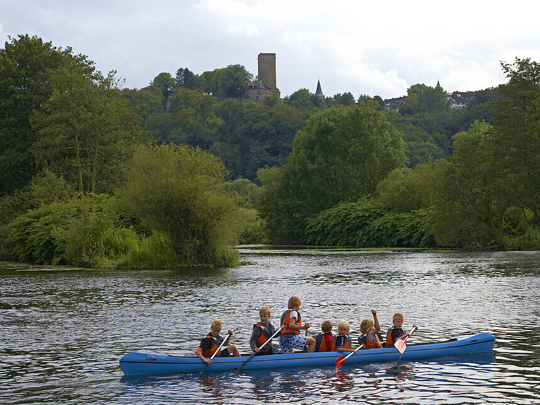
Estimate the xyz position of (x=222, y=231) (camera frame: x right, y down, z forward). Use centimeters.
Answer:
(-227, 140, 3414)

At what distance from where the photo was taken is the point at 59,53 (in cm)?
4983

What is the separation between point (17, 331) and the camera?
16.5 m

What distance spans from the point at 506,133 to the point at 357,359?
40.7 meters

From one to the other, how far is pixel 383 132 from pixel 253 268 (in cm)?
3868

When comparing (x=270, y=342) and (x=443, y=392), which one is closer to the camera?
(x=443, y=392)

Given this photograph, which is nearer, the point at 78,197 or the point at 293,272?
the point at 293,272

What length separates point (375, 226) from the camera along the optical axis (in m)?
61.0

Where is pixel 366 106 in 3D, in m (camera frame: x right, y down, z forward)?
(9.79, -9.72, 71.61)

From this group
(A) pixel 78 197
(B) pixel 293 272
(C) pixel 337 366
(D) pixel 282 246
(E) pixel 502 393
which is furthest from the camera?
(D) pixel 282 246

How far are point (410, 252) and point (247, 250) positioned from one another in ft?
48.0

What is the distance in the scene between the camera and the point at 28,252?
40.5 meters

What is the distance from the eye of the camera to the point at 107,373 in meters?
12.2

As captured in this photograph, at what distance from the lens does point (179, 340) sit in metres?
15.1

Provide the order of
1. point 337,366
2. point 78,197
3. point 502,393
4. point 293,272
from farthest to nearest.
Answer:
point 78,197 → point 293,272 → point 337,366 → point 502,393

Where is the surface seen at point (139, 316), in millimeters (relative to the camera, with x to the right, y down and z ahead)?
(-3376, 2971, 18610)

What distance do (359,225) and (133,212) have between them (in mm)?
32511

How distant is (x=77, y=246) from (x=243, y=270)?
29.6ft

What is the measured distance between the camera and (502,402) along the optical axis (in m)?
9.84

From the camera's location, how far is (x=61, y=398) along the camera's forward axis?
34.6ft

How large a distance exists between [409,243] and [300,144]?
58.6ft

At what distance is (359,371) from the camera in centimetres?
1244

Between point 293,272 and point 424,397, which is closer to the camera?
point 424,397
